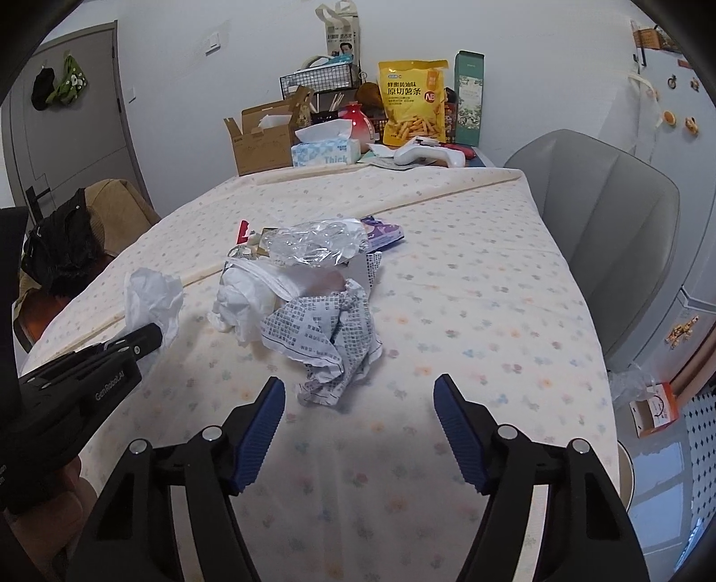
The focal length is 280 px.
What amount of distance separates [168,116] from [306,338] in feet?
5.320

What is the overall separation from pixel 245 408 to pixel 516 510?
92mm

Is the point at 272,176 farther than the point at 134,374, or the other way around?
the point at 272,176

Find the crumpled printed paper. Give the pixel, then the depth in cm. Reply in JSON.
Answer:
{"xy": [331, 331], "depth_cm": 15.0}

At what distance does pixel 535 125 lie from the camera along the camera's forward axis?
0.680 m

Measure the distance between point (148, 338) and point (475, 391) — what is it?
0.221 metres

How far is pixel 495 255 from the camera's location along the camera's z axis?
0.874 ft

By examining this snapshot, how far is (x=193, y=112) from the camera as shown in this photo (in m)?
0.911

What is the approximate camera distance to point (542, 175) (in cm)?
48.9

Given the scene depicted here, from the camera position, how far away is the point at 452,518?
104mm

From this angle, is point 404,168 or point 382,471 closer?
point 382,471

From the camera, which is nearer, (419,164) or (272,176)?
(272,176)

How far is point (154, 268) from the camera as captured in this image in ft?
1.018

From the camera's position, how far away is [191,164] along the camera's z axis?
1125 millimetres

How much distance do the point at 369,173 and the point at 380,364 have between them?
0.427m

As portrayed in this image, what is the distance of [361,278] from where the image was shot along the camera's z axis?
8.49 inches

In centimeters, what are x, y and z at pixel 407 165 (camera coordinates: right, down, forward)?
(10.7, -30.8, 53.5)

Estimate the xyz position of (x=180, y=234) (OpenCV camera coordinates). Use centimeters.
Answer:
(-30.1, -12.3, 38.4)
